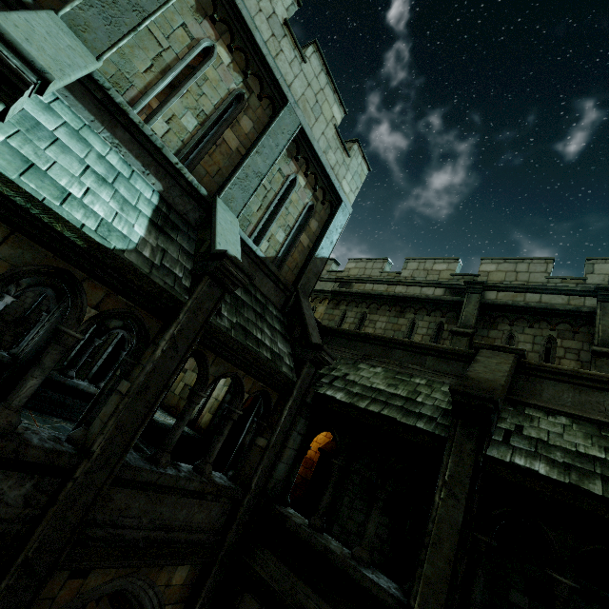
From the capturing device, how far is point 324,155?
873cm

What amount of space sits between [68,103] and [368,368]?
759 cm

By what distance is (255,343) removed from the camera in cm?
596

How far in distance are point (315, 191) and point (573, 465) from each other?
8.10 metres

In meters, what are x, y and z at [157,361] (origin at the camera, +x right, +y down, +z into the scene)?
(-2.09, 0.80, 4.33)

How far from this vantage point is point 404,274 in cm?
1319

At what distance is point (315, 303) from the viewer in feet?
50.5

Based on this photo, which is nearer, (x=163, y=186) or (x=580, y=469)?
(x=580, y=469)

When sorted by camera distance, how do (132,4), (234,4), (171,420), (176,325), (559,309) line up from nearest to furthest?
(176,325)
(132,4)
(234,4)
(559,309)
(171,420)

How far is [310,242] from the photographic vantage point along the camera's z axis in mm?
9047

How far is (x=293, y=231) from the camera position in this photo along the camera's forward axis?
838 centimetres

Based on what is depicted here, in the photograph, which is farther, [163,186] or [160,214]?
[163,186]

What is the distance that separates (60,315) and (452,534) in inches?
384

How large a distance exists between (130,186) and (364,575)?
7.07 metres

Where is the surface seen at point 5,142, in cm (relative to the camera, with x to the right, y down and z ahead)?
(-314, -170, 320)

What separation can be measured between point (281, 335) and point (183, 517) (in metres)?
3.88

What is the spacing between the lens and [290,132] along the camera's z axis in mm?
7664

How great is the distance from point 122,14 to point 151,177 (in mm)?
2333

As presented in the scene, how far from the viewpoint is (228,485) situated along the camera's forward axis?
5750 mm

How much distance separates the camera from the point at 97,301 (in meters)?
4.01

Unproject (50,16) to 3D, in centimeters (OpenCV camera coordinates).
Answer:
(-332, -377, 399)

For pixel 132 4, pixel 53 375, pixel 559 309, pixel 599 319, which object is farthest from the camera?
pixel 559 309

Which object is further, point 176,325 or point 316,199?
point 316,199
